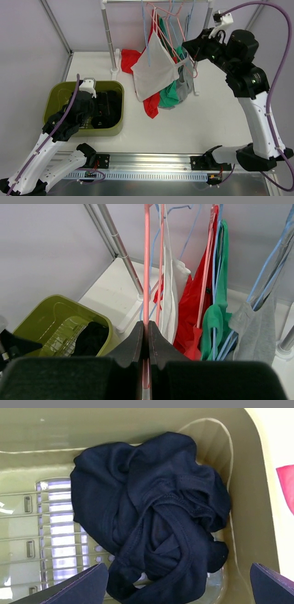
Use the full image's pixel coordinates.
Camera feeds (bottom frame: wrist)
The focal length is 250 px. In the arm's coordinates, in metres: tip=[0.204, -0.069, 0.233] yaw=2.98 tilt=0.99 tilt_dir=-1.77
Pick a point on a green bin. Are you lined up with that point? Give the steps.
Green bin: pixel (255, 479)
Going straight down, the gripper lands at: (172, 567)
Gap right in the image ≈ 0.080 m
Gap up in the image ≈ 0.087 m
Image right, in the arm's axes = (cos(yaw), sin(yaw)) = (cos(2.98), sin(2.98)) = (-0.987, 0.161)
Image up, in the arm's axes = (-sin(yaw), cos(yaw)) = (-0.161, -0.987)
Move = gap right · image right + gap up · image up = 0.080 · (-0.987, 0.161) + 0.087 · (-0.161, -0.987) = (-0.093, -0.073) m
Target = tip + move = (0.204, -0.069) + (-0.093, -0.073) = (0.111, -0.142) m
Distance to move = √((-0.093)² + (-0.073)²) = 0.118 m
Lined up (within 0.02 m)? 0.118 ≥ 0.02, so no
